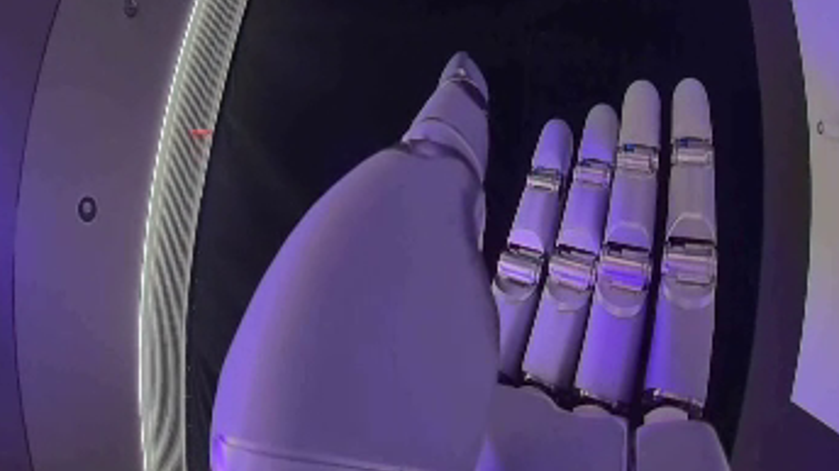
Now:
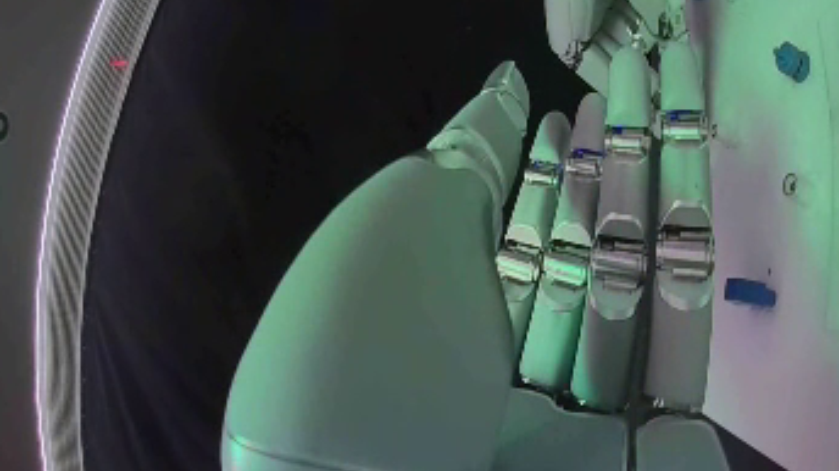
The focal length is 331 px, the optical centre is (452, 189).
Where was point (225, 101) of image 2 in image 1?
[306, 153]
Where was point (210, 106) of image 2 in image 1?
[292, 160]
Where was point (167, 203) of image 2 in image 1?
[259, 260]
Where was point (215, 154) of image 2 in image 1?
[302, 207]
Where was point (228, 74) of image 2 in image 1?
[304, 126]
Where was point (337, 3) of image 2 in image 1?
[405, 35]
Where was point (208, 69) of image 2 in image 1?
[284, 124]
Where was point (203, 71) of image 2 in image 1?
[280, 128]
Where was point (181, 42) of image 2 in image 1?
[254, 103]
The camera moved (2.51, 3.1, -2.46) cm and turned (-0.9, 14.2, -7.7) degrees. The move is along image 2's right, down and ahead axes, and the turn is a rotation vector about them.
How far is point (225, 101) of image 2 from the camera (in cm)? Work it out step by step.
In image 1: (306, 153)
Lens distortion: too large to triangulate
Depth ≈ 73.5 cm
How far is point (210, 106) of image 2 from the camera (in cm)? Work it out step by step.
In image 1: (292, 160)
Lens distortion: too large to triangulate
Depth ≈ 74.5 cm
